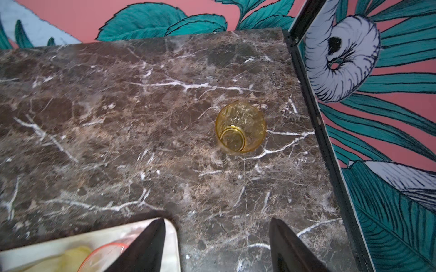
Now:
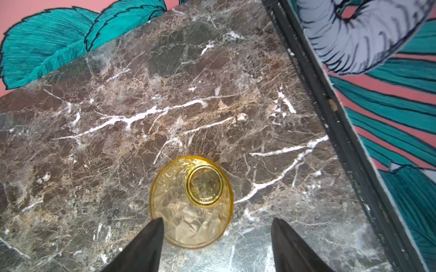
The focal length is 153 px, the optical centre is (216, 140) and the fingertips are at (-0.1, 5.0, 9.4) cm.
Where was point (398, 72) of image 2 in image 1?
[356, 101]
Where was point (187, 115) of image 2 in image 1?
[228, 95]
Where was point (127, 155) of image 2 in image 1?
[180, 108]
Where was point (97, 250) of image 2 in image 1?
[138, 168]
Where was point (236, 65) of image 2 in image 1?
[266, 75]
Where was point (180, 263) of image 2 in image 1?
[202, 191]
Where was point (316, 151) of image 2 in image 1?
[306, 139]
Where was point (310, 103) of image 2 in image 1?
[306, 110]
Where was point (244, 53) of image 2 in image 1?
[272, 70]
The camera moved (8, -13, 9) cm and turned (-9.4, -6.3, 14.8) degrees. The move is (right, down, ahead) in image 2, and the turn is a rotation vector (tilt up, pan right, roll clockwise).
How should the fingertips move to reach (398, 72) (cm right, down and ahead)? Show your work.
Same point in image 1: (356, 101)
Lens distortion: small
Without the rotation = (356, 101) rotated by (9.4, 6.3, -14.8) degrees = (383, 21)
Disparity in y = 21 - 72 = -51 px
Pixels from centre = 21 - 140 = -119 px
Depth = (focal length * move down - pixels from centre * move ahead) / disparity = (153 * (-13) - (-119) * 9) / (-51) = (-1989 - (-1071)) / (-51) = -918 / (-51) = 18.0 cm
Right of the camera: about 21.4 cm
Down from the camera: about -7.6 cm
Offset = (right, down, depth) - fingertips = (21.4, -7.6, 18.0) - (-0.1, 5.0, 9.4) = (21.5, -12.6, 8.6) cm
Would closing now pinch that exact spot? no
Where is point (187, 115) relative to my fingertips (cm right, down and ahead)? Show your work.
Same point in image 1: (228, 95)
Lens distortion: small
Without the rotation = (228, 95) rotated by (9.4, 6.3, -14.8) degrees = (230, 62)
Disparity in y = 62 - 115 = -53 px
Pixels from centre = 62 - 140 = -78 px
Depth = (focal length * move down - pixels from centre * move ahead) / disparity = (153 * (-13) - (-78) * 9) / (-53) = (-1989 - (-702)) / (-53) = -1287 / (-53) = 24.3 cm
Right of the camera: about -4.6 cm
Down from the camera: about -3.7 cm
Offset = (right, down, depth) - fingertips = (-4.6, -3.7, 24.3) - (-0.1, 5.0, 9.4) = (-4.5, -8.7, 14.9) cm
Would closing now pinch that exact spot? no
